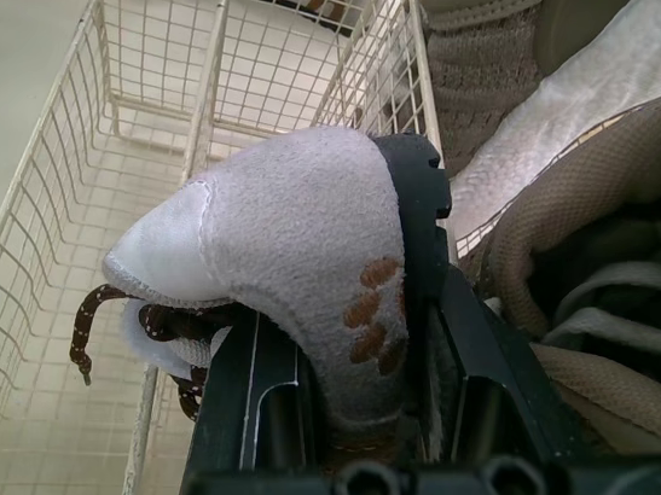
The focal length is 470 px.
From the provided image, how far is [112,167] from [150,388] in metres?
0.239

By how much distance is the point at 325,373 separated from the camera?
0.067 metres

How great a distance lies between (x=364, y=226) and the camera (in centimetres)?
6.3

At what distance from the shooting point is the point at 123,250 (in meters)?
0.074

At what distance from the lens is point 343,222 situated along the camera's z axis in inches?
2.43

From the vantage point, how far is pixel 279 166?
65mm

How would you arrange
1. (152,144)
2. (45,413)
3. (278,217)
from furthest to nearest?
(152,144) → (45,413) → (278,217)

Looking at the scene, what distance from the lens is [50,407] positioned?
0.238 metres

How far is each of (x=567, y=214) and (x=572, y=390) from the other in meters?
0.032

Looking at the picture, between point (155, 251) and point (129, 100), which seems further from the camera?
point (129, 100)

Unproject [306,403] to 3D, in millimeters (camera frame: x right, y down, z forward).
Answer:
(-3, 21, 62)

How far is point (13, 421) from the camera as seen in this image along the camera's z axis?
229 millimetres

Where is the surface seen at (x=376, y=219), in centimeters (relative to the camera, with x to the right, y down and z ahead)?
(0.6, -0.4, 6.3)

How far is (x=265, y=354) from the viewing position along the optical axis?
66mm

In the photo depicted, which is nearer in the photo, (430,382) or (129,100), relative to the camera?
(430,382)

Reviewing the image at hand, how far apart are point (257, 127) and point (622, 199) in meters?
0.307

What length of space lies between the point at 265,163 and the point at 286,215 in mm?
10

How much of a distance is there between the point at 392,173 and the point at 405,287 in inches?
0.67

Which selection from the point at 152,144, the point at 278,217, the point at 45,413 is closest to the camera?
the point at 278,217

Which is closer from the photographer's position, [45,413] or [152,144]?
[45,413]

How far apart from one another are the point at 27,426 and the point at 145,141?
7.62 inches

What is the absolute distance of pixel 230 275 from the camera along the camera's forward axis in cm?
6.0

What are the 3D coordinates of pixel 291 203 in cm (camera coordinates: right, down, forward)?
(-0.5, -0.6, 6.1)
